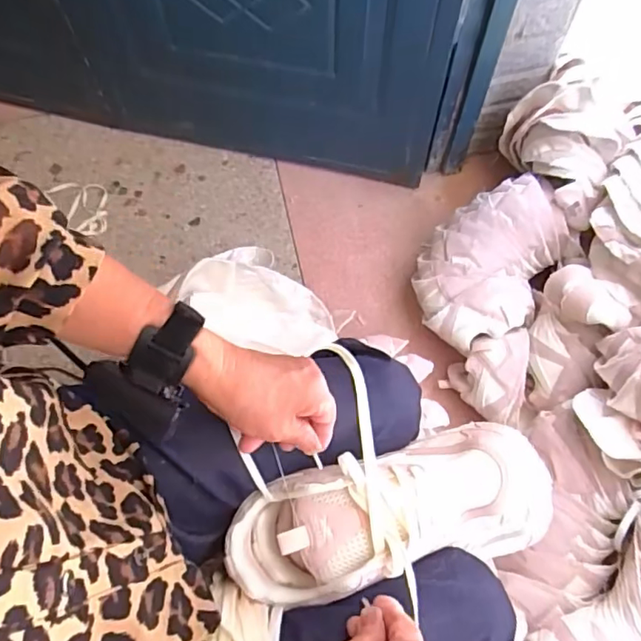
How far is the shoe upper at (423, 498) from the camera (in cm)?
47.2
